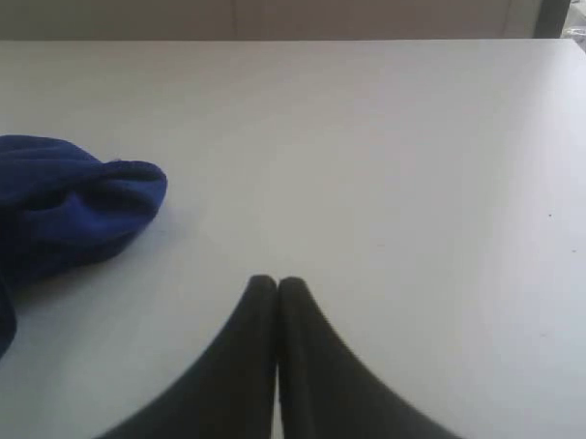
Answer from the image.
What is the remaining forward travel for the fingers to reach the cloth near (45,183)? 169 mm.
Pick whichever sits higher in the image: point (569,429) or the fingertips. The fingertips.
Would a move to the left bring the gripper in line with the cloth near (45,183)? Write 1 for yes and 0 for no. 1
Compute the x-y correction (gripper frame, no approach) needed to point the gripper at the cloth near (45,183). Left: 134 mm / down: 26 mm.
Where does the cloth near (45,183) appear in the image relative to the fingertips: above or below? Above.
